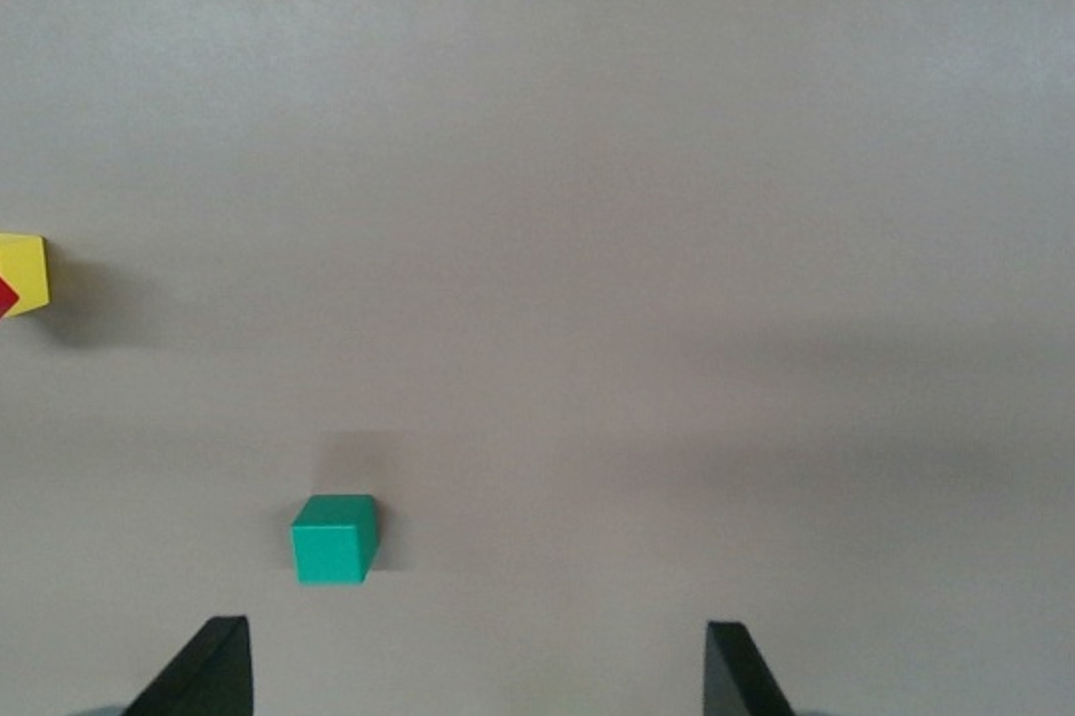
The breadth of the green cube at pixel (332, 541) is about 6.3 centimeters.
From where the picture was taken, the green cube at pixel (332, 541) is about 55.0 centimeters away.
